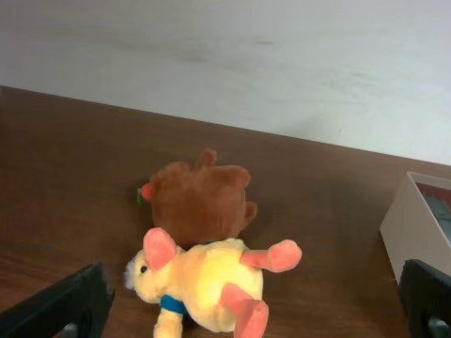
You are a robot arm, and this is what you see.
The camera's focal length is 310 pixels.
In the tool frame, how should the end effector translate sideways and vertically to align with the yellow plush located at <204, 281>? Move the gripper 3.8 cm to the left and 9.7 cm down.
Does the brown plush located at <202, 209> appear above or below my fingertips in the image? The brown plush located at <202, 209> appears above the fingertips in the image.
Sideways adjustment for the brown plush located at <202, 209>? 5.2 cm to the left.
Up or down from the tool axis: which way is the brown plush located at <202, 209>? In the end effector's frame, pointing straight at the brown plush located at <202, 209> requires the gripper to move down.
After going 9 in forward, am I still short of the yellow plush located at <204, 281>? no
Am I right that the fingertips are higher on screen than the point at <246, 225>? No.
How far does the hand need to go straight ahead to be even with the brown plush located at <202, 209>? Roughly 17.3 cm.
